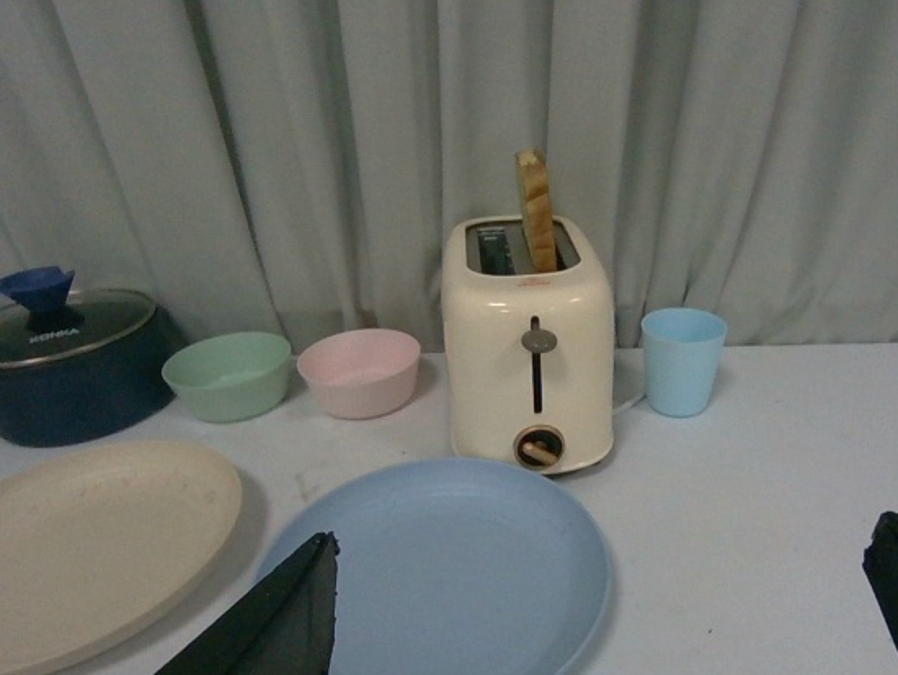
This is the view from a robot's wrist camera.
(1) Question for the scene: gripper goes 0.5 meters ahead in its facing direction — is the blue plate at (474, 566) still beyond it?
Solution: no
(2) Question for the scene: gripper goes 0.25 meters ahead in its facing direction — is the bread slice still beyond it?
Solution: yes
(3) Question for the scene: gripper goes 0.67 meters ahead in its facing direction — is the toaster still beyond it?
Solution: no
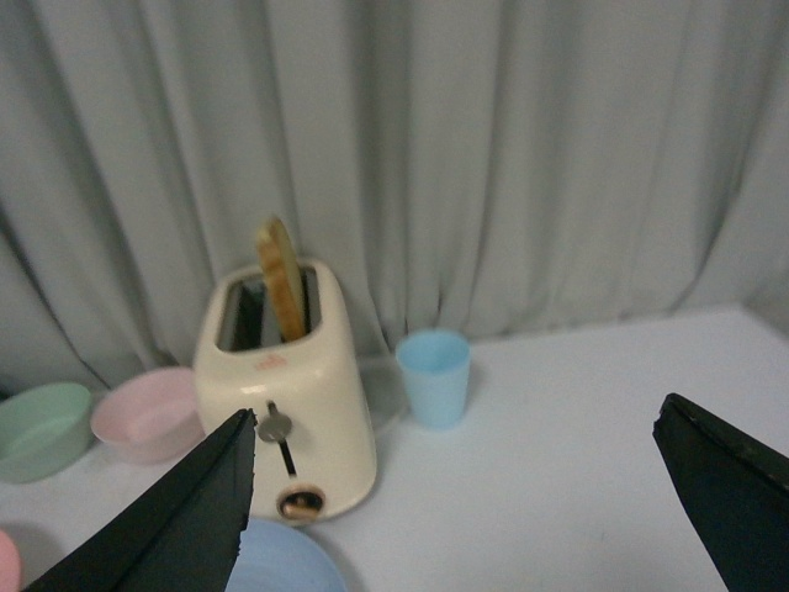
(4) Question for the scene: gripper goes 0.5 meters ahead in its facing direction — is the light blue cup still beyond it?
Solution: no
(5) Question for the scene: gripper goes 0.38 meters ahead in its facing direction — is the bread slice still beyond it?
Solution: no
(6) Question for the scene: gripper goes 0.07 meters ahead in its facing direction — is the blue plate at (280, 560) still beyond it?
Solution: yes
